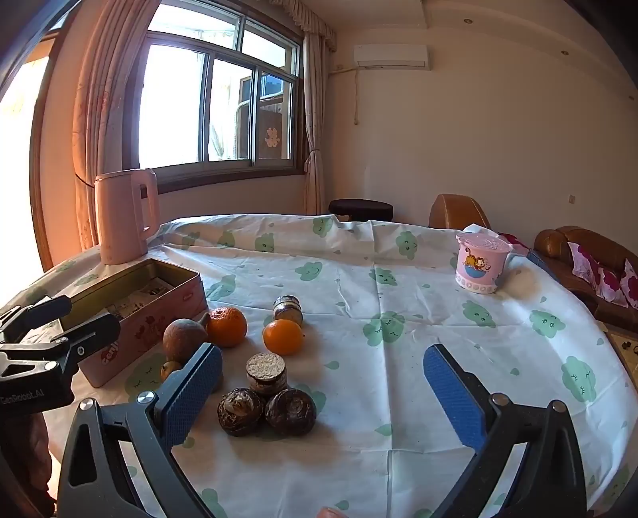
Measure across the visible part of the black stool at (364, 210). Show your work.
Actual size: about 58.0 cm
Opposite edges: (328, 210), (392, 210)
Size in the image = 392 - 328 = 64 px
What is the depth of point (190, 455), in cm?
12.1
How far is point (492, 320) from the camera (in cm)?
27.9
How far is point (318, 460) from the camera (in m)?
0.132
